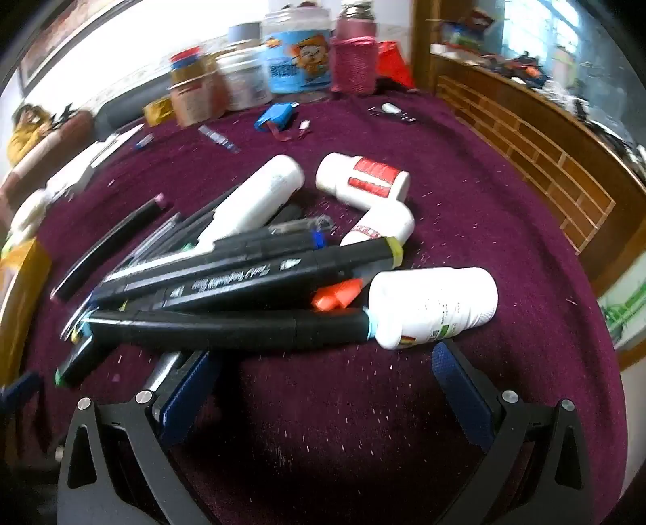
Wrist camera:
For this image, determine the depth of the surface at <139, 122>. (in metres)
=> Depth: 0.426 metres.
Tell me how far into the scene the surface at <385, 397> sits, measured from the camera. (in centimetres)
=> Close to 9.8 centimetres.
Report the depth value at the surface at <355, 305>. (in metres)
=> The depth is 0.120 metres.
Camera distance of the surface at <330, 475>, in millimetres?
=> 78 millimetres from the camera.
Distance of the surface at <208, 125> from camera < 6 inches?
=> no
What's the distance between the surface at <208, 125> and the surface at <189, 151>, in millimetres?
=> About 77 millimetres, straight-line.
